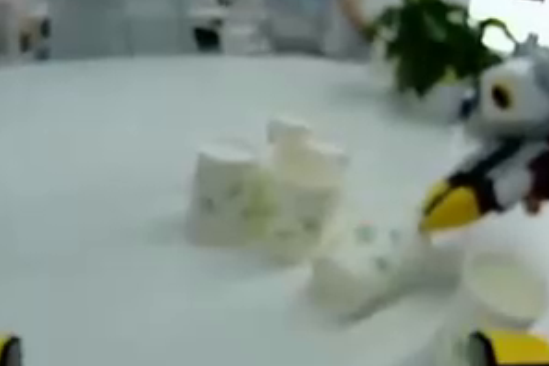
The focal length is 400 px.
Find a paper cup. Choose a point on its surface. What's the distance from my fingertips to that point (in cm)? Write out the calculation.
Where the fingertips would meet: at (225, 323), depth ≈ 12.4 cm
Paper cup: at (226, 183), depth ≈ 34.0 cm
Forward = object depth - fingertip depth = 34.0 - 12.4 = 21.6 cm
Right of the fingertips ≈ -0.4 cm
Down from the fingertips ≈ -4.0 cm
Straight-line distance = √(forward² + right² + down²) = √(21.6² + (-0.4)² + (-4.0)²) = 22.0 cm
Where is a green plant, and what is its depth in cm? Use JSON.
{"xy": [437, 39], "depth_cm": 70.2}
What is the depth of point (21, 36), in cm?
178.4
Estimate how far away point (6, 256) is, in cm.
30.7
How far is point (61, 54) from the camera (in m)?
1.03
